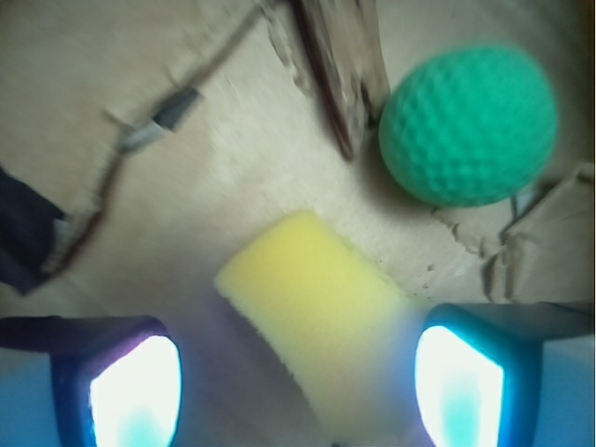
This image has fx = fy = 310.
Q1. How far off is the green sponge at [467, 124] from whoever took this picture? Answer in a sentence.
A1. In this image, the depth of the green sponge at [467, 124] is roughly 6.1cm.

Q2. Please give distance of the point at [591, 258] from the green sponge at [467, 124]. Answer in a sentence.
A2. The direct distance between the point at [591, 258] and the green sponge at [467, 124] works out to 8.0cm.

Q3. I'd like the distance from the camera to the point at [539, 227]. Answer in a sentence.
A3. From the viewpoint of this photo, the point at [539, 227] is 9.3cm away.

